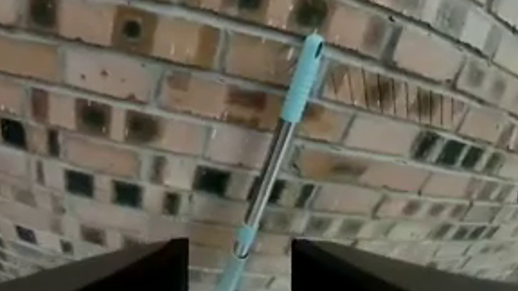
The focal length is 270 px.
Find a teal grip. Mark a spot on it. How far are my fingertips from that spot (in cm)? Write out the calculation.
Where the fingertips would meet: at (254, 239), depth ~ 11.0 cm
Teal grip: at (313, 47), depth ~ 27.3 cm
Ahead = object depth - fingertip depth = 27.3 - 11.0 = 16.3 cm
Right of the fingertips ~ 7.4 cm
Down from the fingertips ~ -12.5 cm
Straight-line distance = sqrt(ahead**2 + right**2 + down**2) = sqrt(16.3**2 + 7.4**2 + (-12.5)**2) = 21.8 cm
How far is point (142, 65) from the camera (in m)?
0.30
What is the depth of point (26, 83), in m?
0.30
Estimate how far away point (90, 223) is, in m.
0.41
